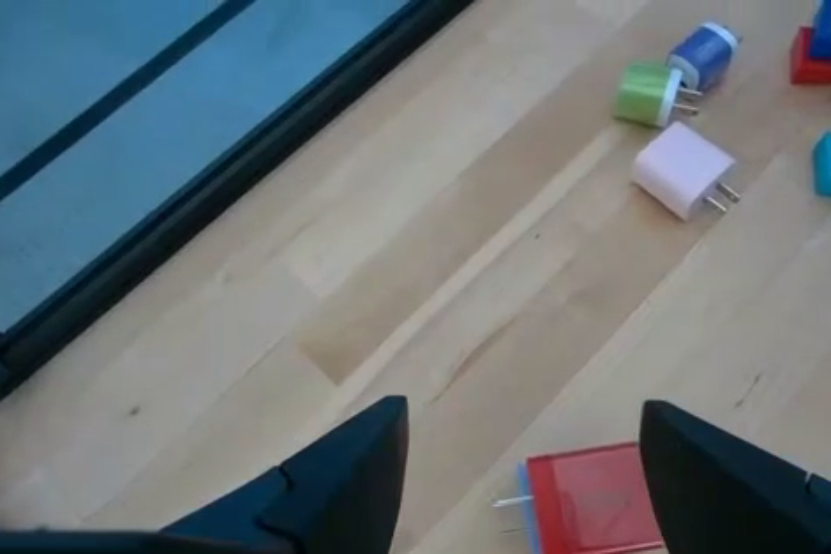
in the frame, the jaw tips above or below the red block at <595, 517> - Above.
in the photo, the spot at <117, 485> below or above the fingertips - Below.
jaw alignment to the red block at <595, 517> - 0.043 m right, then 0.104 m down.
